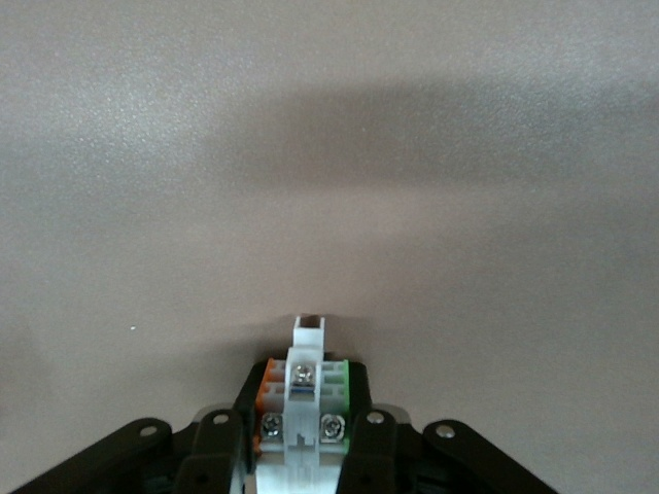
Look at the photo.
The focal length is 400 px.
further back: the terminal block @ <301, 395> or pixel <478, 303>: Pixel <478, 303>.
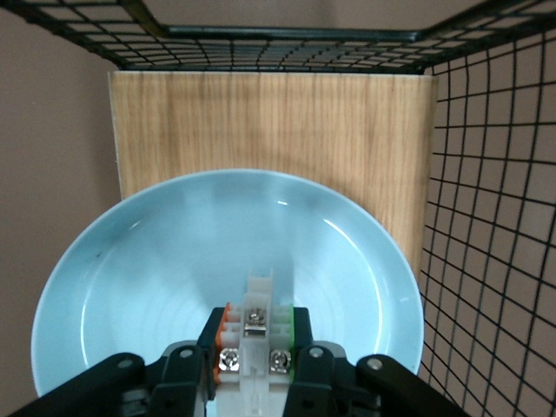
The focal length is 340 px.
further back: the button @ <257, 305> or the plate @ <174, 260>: The plate.
